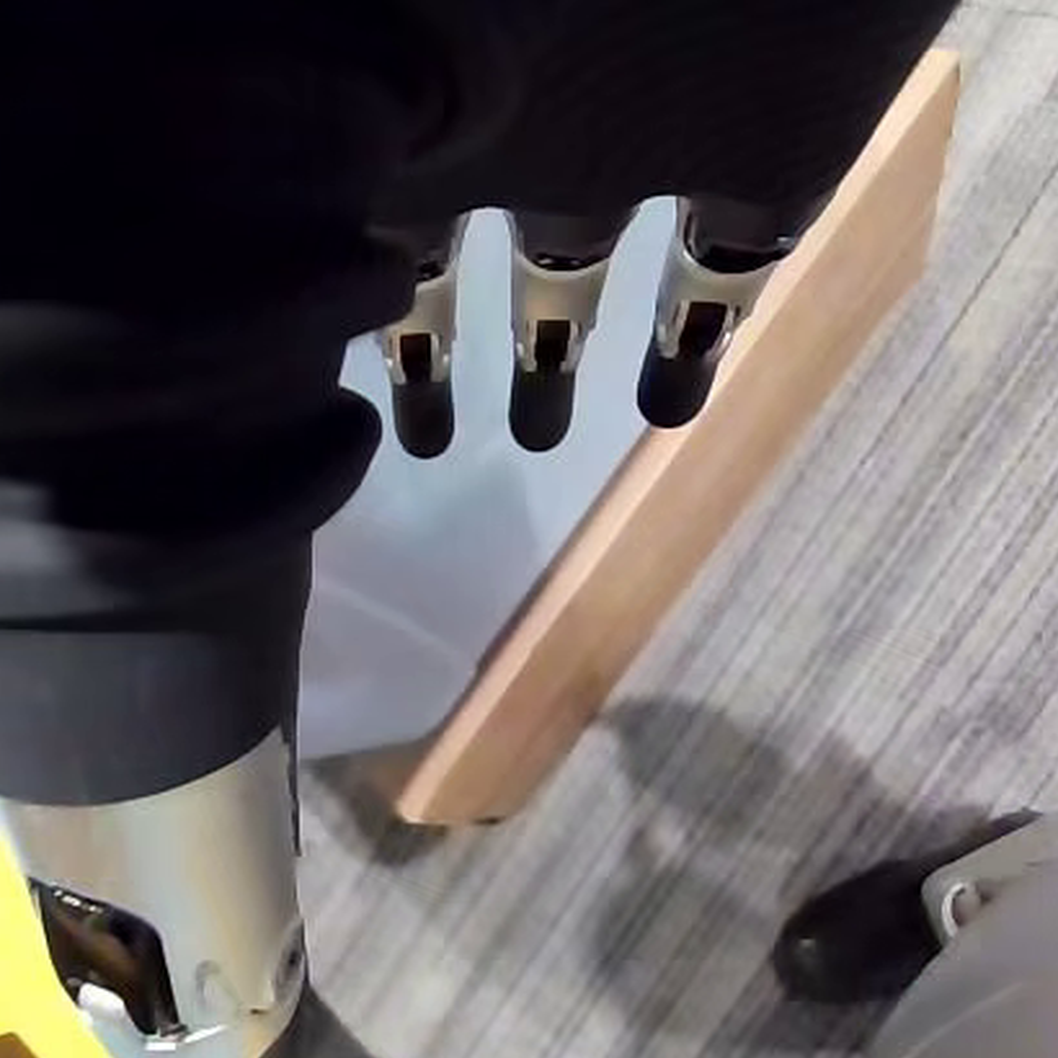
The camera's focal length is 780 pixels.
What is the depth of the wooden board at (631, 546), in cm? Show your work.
True size ~ 51.4 cm
Edges: (413, 819), (946, 155)
Size in pixels = sqrt((946 - 413)**2 + (819 - 155)**2) = 851 px
Distance = focal length * true size / size in pixels = 780 * 51.4 / 851 = 47.1 cm
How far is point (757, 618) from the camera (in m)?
0.584
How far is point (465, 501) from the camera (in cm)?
33.0
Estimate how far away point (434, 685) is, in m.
0.419
